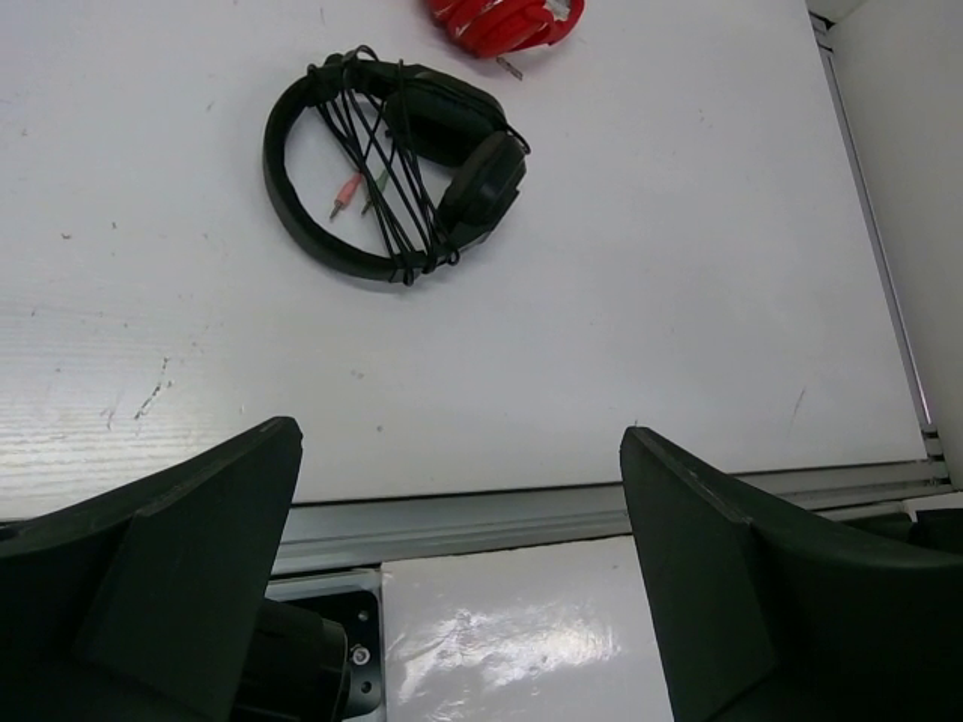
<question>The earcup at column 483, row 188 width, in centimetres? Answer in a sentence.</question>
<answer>From the image, the width of the earcup at column 483, row 188 is estimated at 5 centimetres.</answer>
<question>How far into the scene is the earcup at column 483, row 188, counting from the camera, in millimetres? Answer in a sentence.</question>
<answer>The range from the camera to the earcup at column 483, row 188 is 413 millimetres.</answer>
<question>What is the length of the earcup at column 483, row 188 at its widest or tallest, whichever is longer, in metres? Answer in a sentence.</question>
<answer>Taking its longest dimension, the earcup at column 483, row 188 measures about 0.08 metres.</answer>
